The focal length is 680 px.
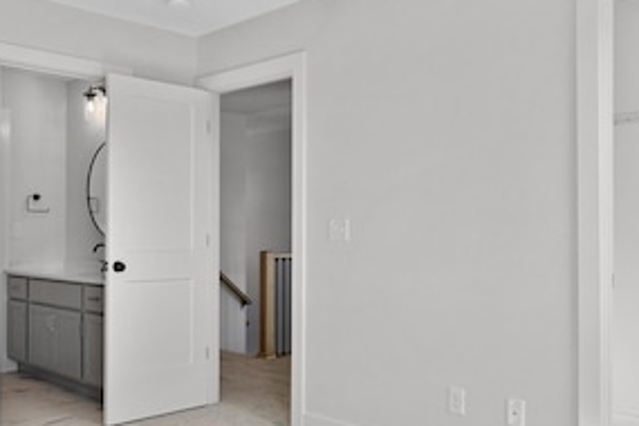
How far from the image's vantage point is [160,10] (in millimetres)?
4062

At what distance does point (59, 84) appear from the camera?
556 centimetres

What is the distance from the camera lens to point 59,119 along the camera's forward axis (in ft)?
18.3

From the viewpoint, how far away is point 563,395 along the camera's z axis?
9.96 ft

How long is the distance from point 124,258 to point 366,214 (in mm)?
1456

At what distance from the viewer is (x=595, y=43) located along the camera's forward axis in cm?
299

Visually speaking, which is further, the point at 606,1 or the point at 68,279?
the point at 68,279

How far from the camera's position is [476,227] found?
10.9 feet

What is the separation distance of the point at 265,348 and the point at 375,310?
113 inches

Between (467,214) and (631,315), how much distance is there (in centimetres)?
141

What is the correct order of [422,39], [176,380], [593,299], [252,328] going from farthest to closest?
[252,328], [176,380], [422,39], [593,299]

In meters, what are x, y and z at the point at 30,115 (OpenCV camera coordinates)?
(-2.40, -0.81, 5.35)

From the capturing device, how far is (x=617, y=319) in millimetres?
4202

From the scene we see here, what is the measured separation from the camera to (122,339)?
3.93m

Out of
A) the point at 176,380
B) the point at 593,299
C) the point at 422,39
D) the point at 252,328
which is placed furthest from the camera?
the point at 252,328

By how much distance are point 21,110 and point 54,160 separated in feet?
1.64

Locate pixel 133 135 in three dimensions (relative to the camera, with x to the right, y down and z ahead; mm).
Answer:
(-1144, -471, 4042)

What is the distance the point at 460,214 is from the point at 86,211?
3.44m

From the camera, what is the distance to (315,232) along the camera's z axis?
12.9 ft

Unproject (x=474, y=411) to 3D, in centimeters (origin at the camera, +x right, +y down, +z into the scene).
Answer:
(68, 92, 328)

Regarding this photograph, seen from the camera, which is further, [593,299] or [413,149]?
[413,149]

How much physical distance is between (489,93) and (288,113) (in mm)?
3623

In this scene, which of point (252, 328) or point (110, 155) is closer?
point (110, 155)
